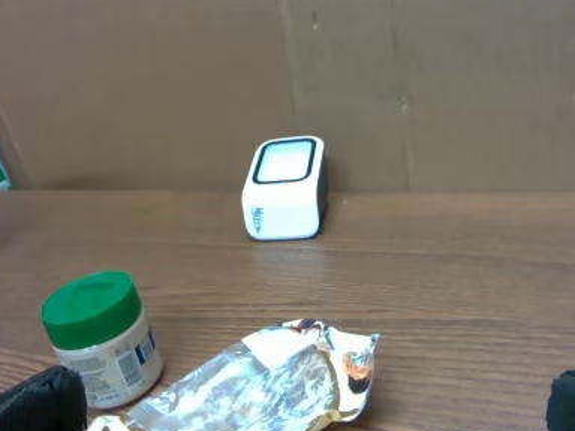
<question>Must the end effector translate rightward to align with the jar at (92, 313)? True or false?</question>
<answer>false</answer>
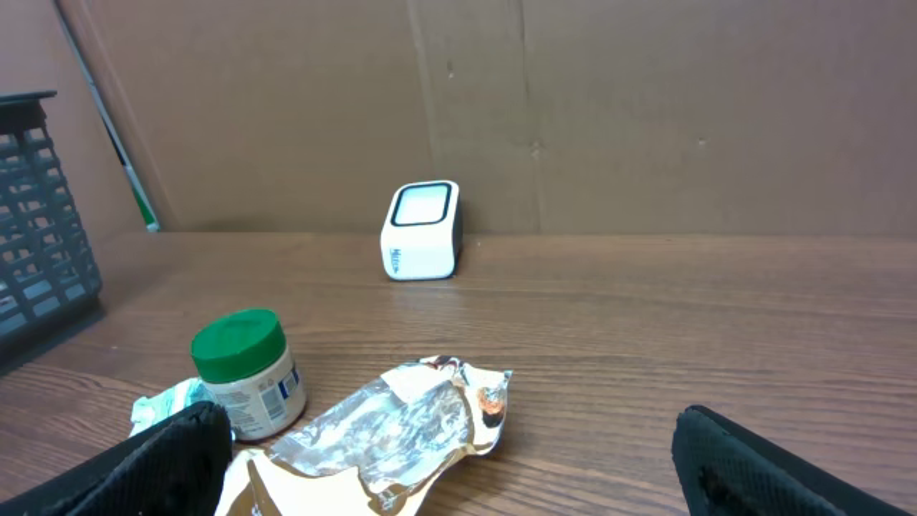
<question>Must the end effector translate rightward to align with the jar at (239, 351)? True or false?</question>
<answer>false</answer>
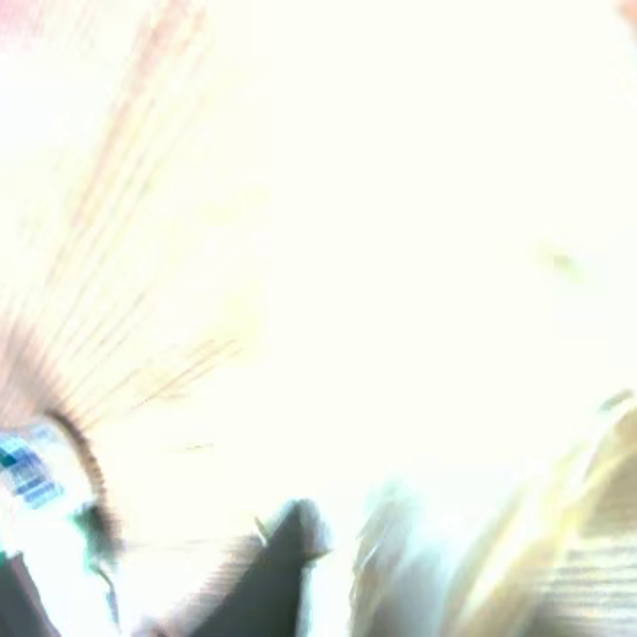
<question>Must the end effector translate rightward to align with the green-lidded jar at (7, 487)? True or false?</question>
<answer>false</answer>
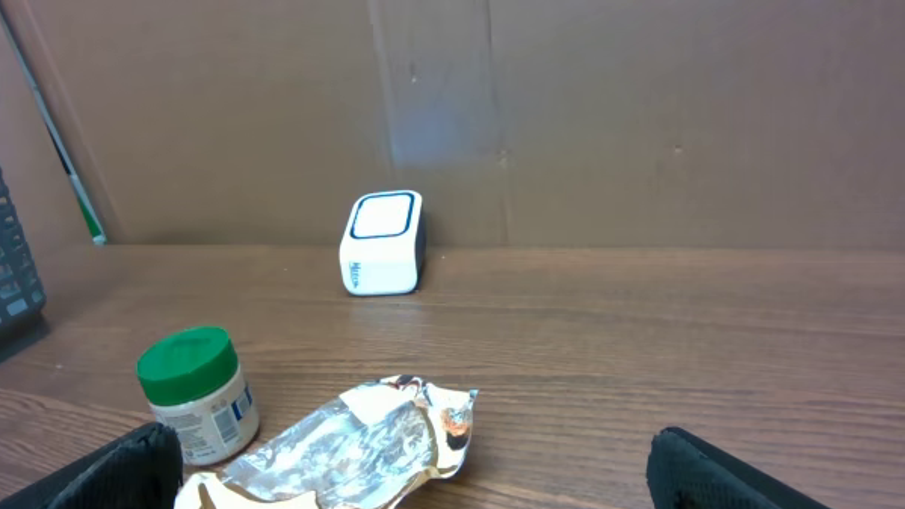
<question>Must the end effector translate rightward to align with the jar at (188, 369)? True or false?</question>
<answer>false</answer>
